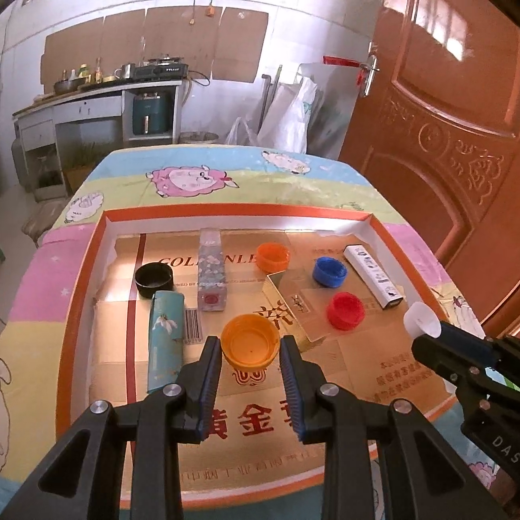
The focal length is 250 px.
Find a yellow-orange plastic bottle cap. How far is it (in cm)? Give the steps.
Position in the image: (251, 346)
Endpoints: (245, 314), (256, 371)
Size in pixels = sqrt((256 - 245)**2 + (371 - 314)**2) = 58 px
Physical size ~ 3.1 cm
Distance from the camera = focal length * physical size / size in pixels = 250 * 3.1 / 58 = 13.4 cm
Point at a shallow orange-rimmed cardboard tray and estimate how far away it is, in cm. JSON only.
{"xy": [109, 320], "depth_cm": 15.4}
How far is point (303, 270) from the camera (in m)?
0.22
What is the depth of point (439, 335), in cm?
12.6
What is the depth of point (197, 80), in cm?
131.2
